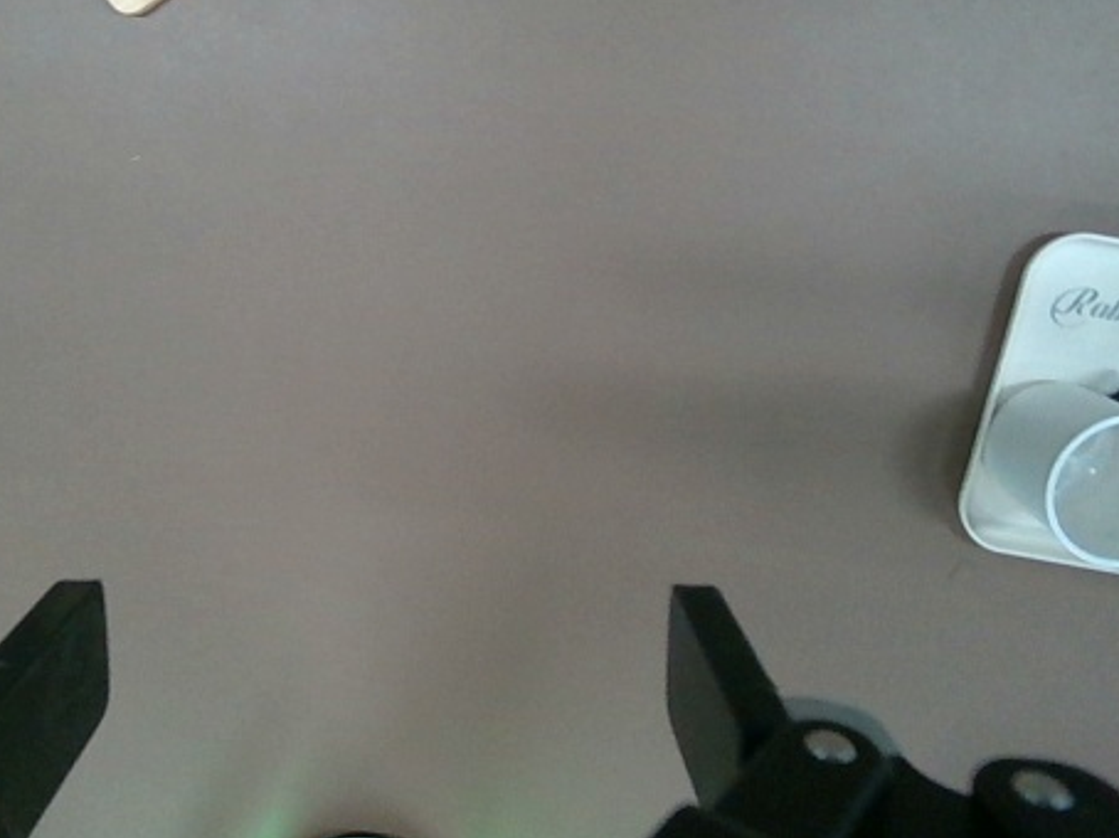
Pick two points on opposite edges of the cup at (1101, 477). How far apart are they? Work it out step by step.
True size ≈ 10.2 cm
Edge pixels: (1101, 393), (1101, 565)
Size in the image = 565 - 393 = 172 px
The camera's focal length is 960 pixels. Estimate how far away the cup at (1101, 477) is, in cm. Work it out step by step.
Depth = focal length · true size / size in the image = 960 · 10.2 / 172 = 56.9 cm
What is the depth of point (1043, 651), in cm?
66.3
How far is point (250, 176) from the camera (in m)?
0.631
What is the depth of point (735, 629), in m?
0.135
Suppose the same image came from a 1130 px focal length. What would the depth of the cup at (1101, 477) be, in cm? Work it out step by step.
Depth = focal length · true size / size in the image = 1130 · 10.2 / 172 = 67.0 cm
